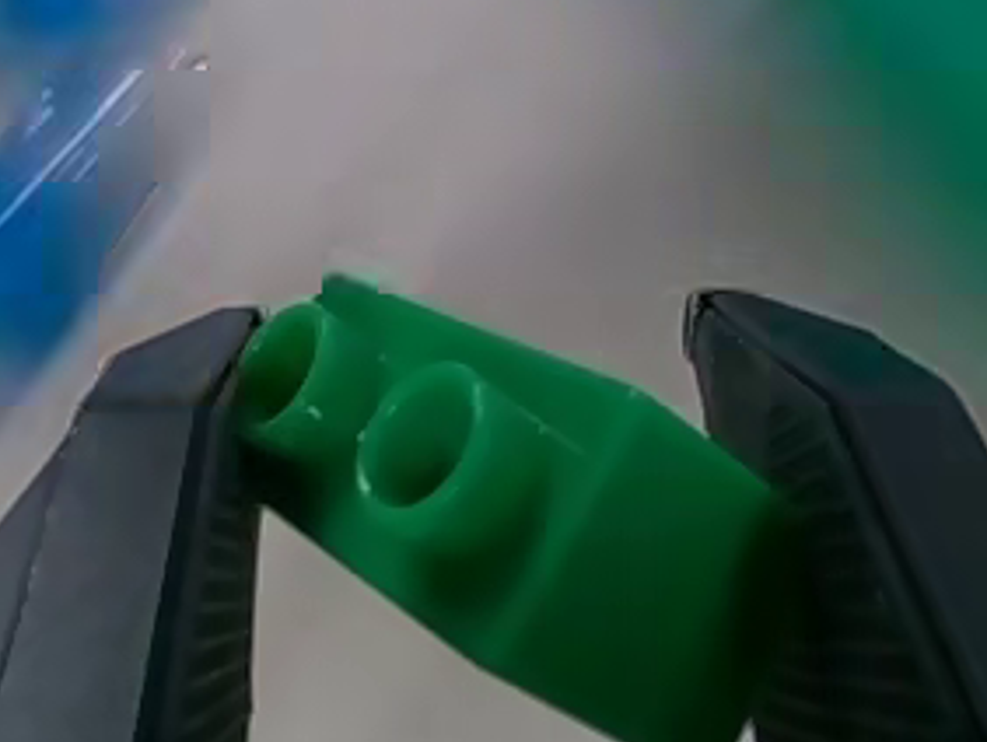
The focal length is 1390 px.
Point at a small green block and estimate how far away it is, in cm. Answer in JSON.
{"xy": [516, 512], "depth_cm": 7.3}
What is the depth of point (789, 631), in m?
0.078
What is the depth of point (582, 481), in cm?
7.3
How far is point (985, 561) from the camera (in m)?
0.066
